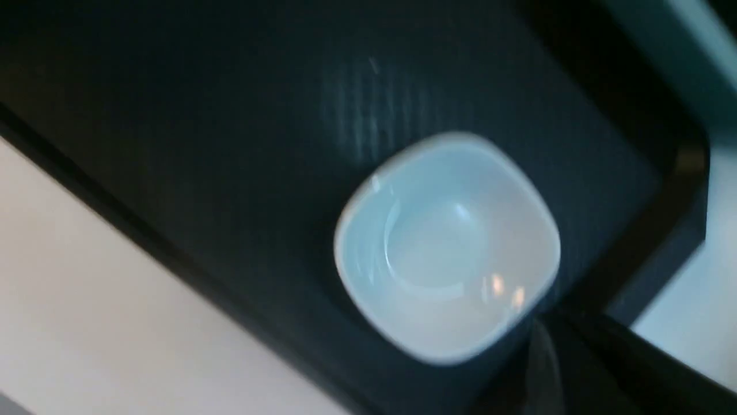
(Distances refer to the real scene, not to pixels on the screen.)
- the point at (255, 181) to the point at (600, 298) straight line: 232 millimetres.
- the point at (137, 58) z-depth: 290 millimetres.
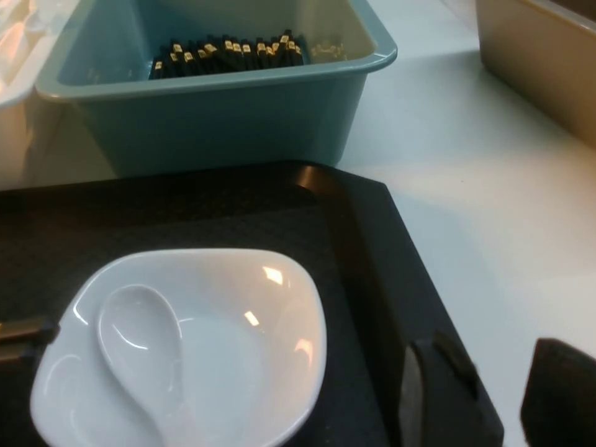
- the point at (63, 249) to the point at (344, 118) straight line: 204 millimetres.
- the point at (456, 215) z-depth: 378 millimetres.
